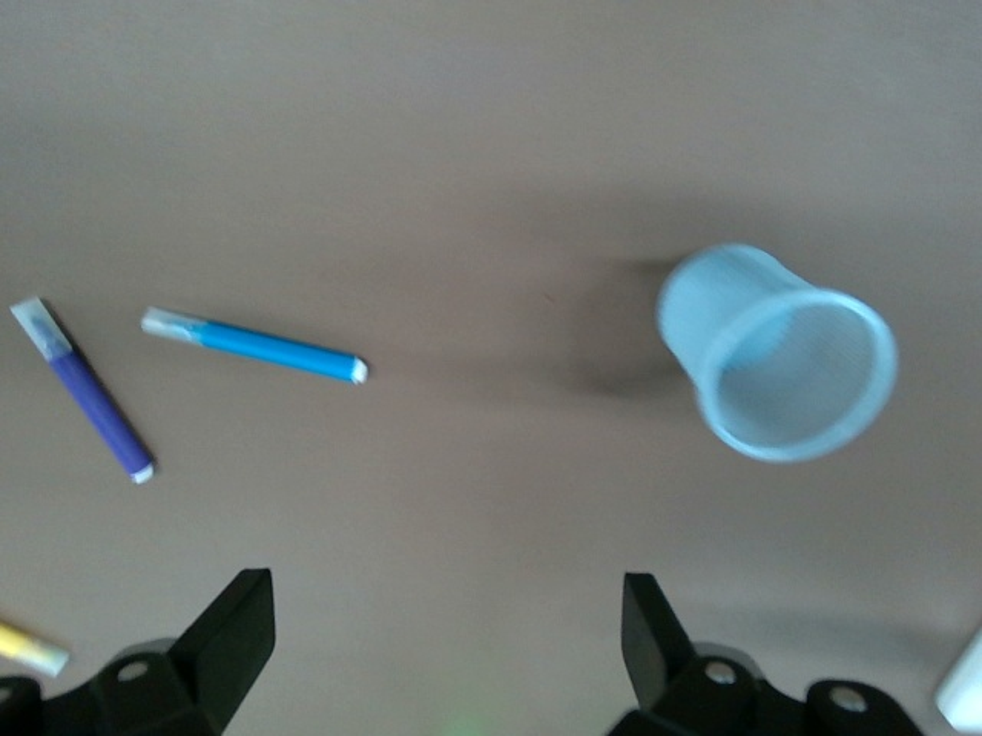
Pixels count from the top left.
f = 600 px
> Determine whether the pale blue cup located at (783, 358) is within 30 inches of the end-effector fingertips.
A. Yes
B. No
A.
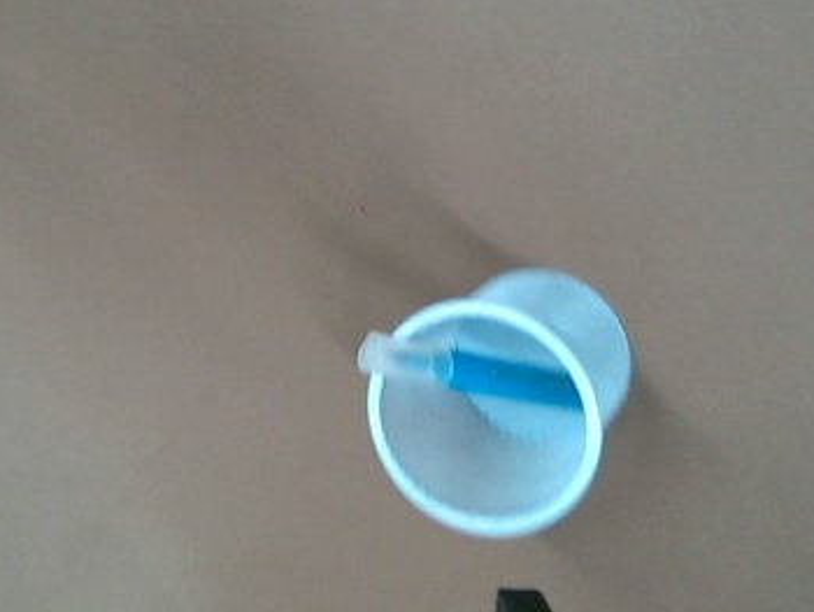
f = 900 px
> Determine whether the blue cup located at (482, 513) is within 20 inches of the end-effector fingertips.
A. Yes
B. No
A.
